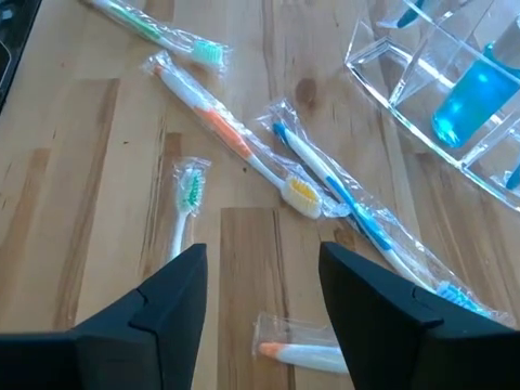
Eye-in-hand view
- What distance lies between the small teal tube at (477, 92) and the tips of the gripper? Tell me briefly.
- Looks like 19.0 cm.
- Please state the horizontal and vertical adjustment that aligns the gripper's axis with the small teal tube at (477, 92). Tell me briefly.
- The gripper should go 13.7 cm right and 3.9 cm up.
